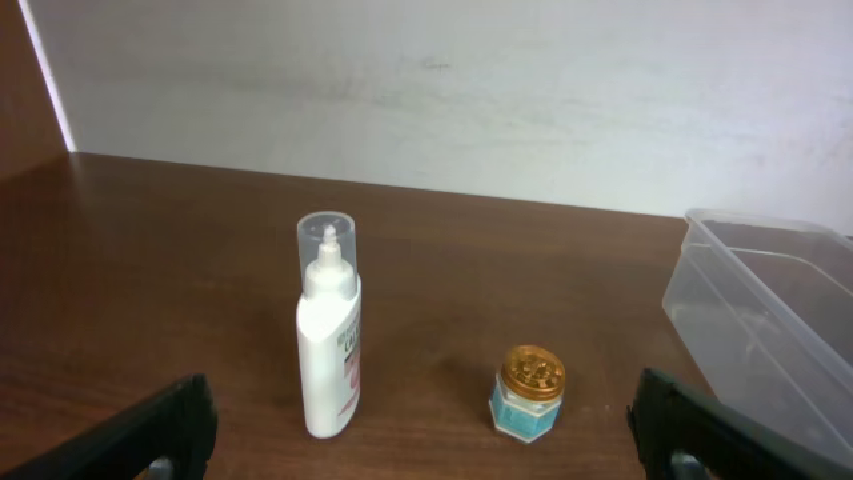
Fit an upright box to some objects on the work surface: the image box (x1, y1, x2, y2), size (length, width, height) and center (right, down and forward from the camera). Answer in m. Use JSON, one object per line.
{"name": "white plastic bottle", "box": [296, 212, 361, 439], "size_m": [0.035, 0.032, 0.139], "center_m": [-0.055, 0.058, 0.249]}
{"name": "small jar with gold lid", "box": [489, 345, 565, 443], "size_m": [0.040, 0.032, 0.053], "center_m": [0.065, 0.103, 0.279]}

